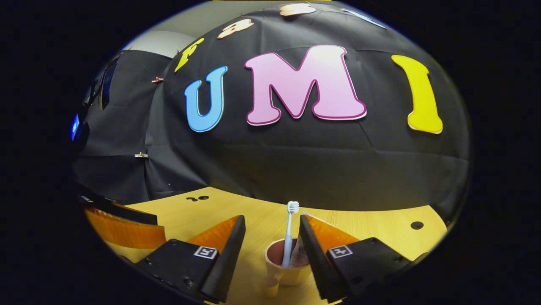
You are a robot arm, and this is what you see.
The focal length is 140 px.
The camera is separated from the desk at [372, 231] by 21.6 cm.
Comparing point [241, 117] with point [189, 147], the nearer to the camera is point [241, 117].
Point [231, 248] has a depth from the camera of 7.9 cm.
The 3D distance between point [241, 117] and the desk at [372, 231] comes to 55.3 cm.
The distance from point [247, 81] to point [303, 77] is 19.2 cm.
Relative to the camera, point [378, 137] sits at a depth of 27.3 cm.
